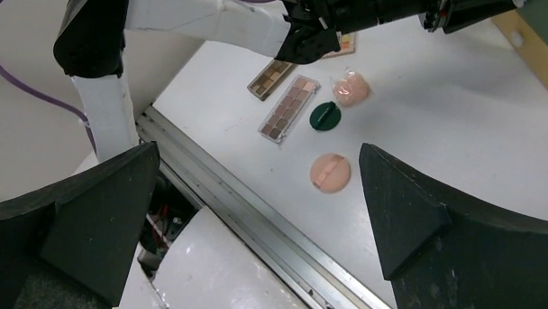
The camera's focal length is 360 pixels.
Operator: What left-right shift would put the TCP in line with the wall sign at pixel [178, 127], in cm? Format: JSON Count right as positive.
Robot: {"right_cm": null}
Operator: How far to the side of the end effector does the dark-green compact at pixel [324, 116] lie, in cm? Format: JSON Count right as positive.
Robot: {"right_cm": 8.9}
